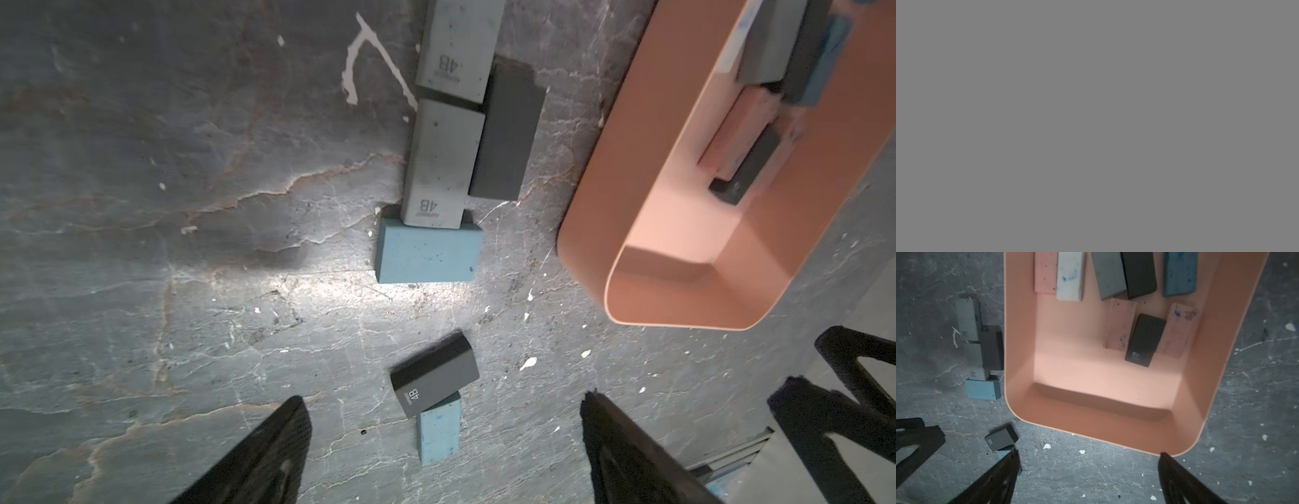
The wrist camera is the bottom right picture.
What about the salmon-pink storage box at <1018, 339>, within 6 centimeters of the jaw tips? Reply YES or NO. NO
